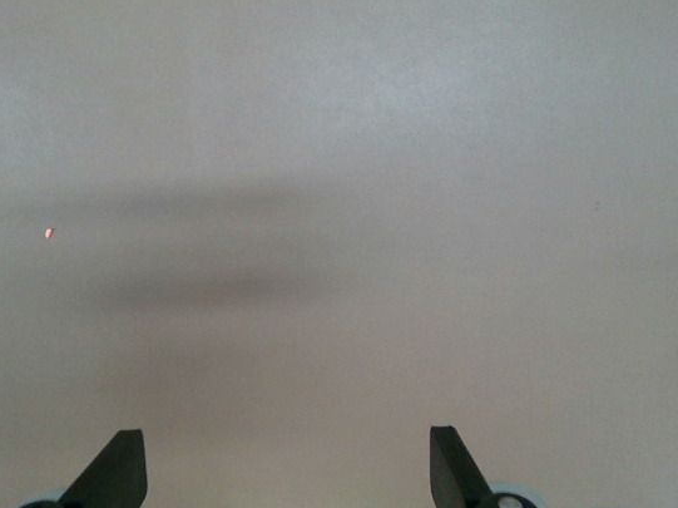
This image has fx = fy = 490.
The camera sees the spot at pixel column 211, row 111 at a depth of 0.54 m.
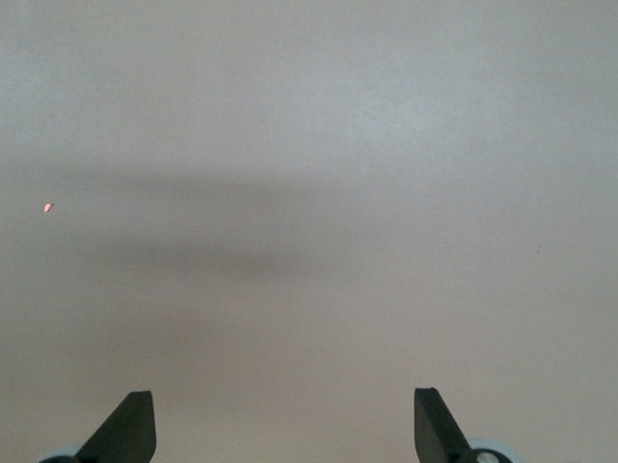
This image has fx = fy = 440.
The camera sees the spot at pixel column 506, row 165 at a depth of 0.57 m.
